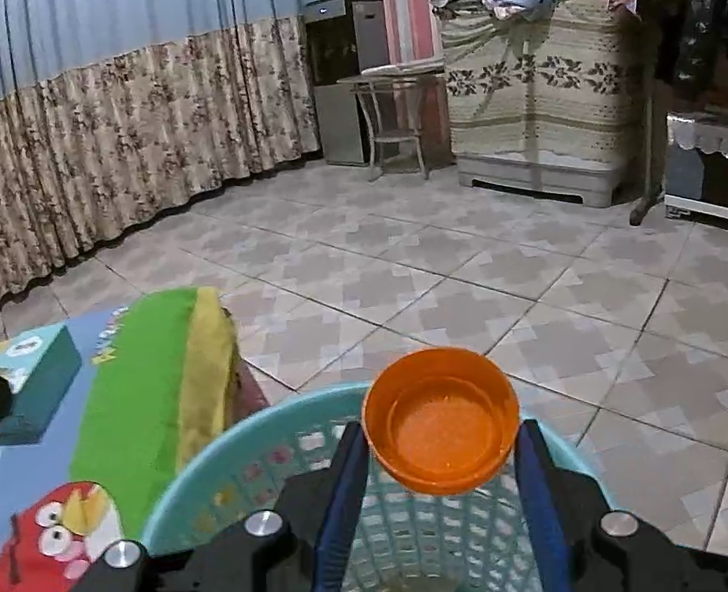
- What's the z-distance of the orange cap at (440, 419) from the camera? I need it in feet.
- 0.4 feet.
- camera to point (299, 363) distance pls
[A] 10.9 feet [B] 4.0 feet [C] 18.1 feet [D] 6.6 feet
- B
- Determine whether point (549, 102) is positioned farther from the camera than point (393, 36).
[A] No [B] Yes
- A
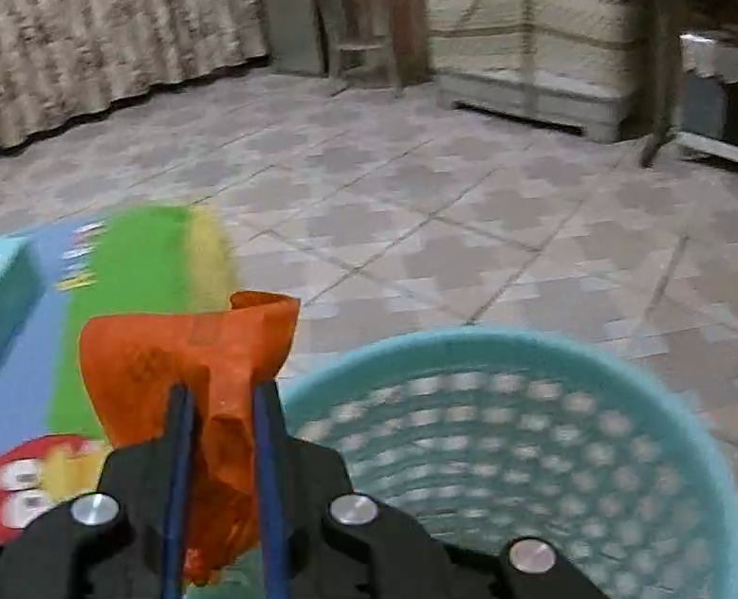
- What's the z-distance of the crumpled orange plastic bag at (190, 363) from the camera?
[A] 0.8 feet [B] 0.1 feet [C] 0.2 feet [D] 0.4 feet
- D
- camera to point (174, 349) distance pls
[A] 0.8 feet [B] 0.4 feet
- B
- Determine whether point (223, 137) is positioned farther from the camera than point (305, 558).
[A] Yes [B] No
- A
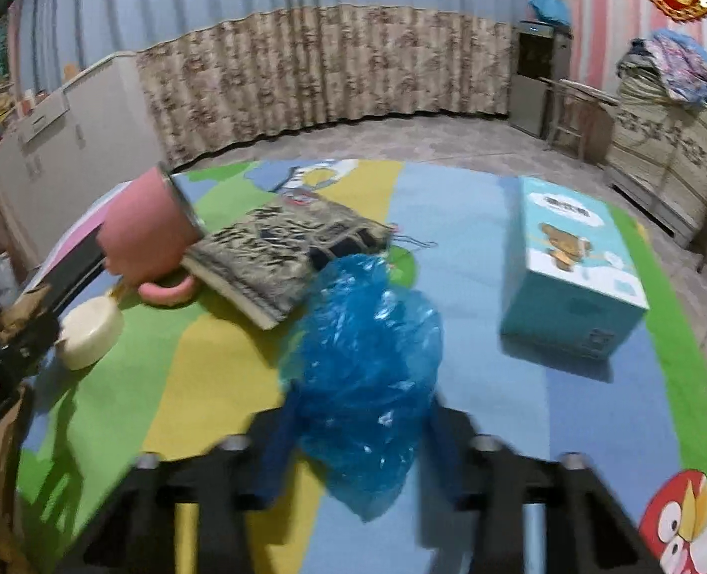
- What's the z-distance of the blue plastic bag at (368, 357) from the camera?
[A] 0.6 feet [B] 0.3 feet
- B
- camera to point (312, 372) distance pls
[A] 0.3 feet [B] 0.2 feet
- A
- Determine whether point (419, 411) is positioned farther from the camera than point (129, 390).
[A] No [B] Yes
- A
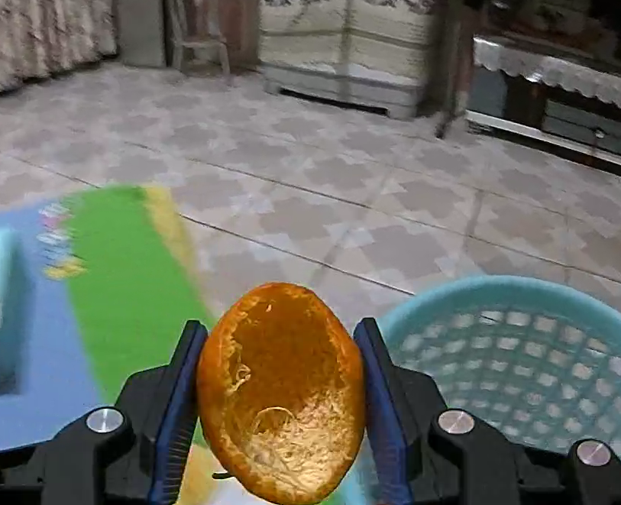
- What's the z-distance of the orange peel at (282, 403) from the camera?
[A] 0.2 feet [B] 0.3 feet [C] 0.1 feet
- B
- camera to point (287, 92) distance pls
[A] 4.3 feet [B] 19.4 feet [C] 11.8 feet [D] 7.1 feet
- D
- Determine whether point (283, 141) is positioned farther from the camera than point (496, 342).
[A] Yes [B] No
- A
